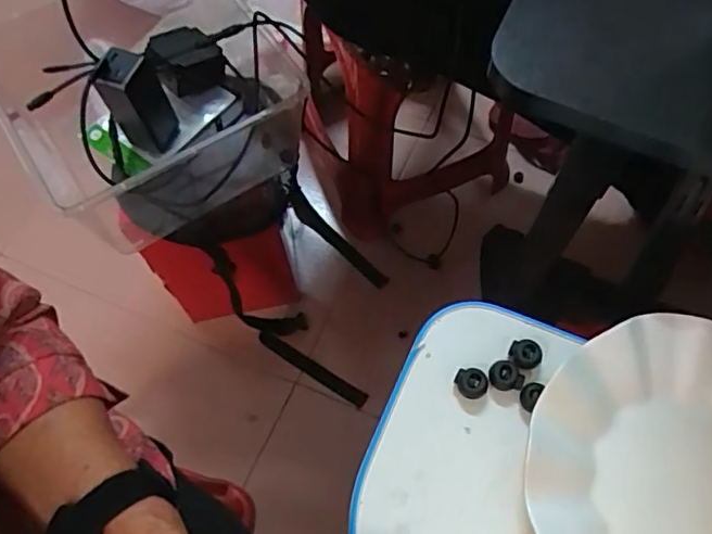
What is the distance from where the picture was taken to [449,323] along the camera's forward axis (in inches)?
14.93

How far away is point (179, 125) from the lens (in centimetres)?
85.9

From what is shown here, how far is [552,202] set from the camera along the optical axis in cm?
42.2

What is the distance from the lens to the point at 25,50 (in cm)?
76.0

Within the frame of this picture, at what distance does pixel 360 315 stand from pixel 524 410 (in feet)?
2.48

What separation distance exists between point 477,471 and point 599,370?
0.09 meters

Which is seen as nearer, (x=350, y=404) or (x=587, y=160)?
(x=587, y=160)

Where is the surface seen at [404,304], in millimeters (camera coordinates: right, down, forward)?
(87, 67, 1086)

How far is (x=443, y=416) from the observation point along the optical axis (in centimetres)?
35.4

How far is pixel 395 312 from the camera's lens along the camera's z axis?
42.84 inches

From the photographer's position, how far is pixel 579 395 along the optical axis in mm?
340

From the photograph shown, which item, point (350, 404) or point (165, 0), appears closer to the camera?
point (350, 404)

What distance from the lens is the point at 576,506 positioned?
32.0cm

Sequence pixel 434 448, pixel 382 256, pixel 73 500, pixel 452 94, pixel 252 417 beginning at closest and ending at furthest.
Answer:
pixel 73 500, pixel 434 448, pixel 252 417, pixel 382 256, pixel 452 94

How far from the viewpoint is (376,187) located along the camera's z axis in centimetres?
102.3

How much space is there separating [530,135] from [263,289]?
0.60m

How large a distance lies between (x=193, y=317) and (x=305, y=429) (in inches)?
11.02

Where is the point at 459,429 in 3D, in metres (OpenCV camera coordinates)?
(0.061, 0.095, 0.352)

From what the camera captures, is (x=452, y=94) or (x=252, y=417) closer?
(x=252, y=417)

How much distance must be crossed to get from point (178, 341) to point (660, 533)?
894mm

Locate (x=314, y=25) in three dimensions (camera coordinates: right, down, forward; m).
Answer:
(-0.073, -0.429, 1.081)

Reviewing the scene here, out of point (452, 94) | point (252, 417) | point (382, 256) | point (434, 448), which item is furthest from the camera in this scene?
point (452, 94)

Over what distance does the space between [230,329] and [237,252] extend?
0.21 metres
